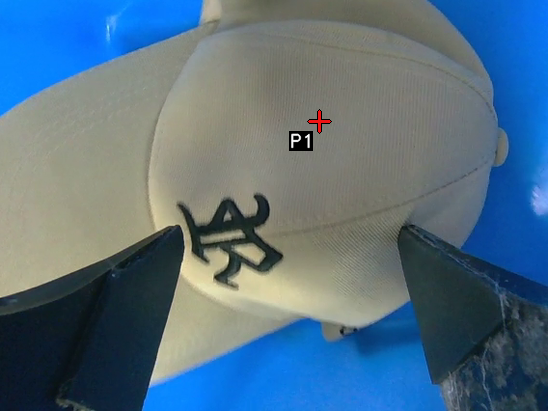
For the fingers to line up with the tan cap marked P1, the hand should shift 0.010 m right.
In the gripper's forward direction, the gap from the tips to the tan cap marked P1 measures 0.024 m.
